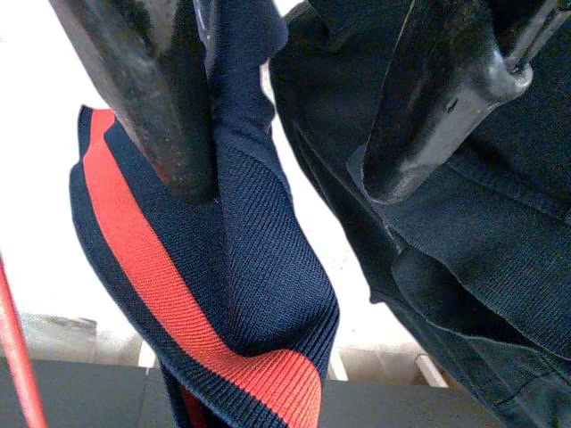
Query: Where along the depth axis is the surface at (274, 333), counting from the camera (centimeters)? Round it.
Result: It's roughly 8 cm from the lens.
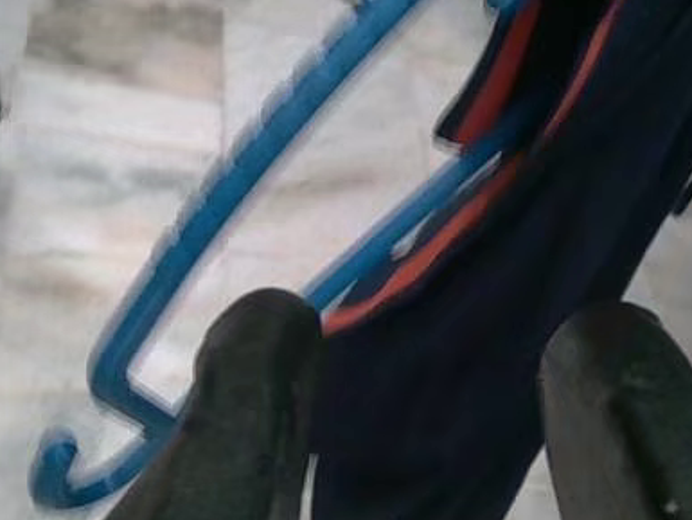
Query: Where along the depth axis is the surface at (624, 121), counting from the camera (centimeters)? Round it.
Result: It's roughly 19 cm from the lens.
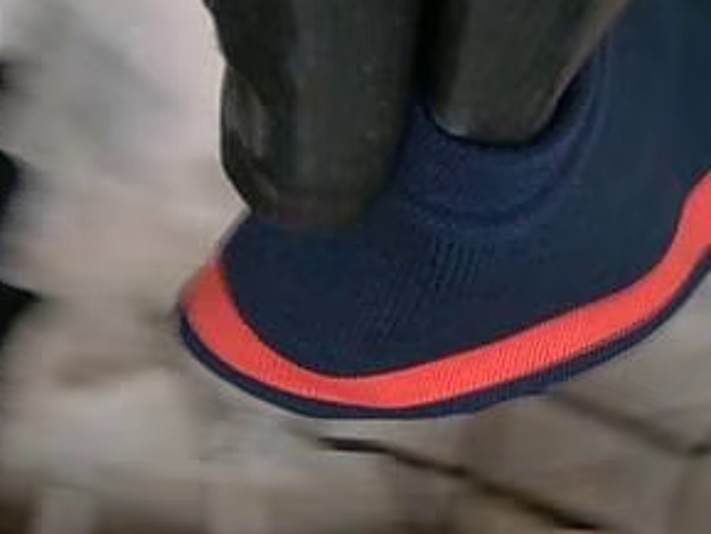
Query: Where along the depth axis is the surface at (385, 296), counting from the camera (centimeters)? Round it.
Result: It's roughly 10 cm from the lens.
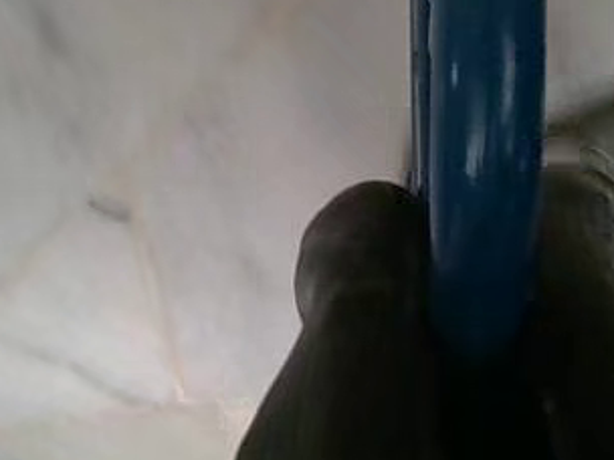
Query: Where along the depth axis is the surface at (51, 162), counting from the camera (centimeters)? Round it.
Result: It's roughly 59 cm from the lens.
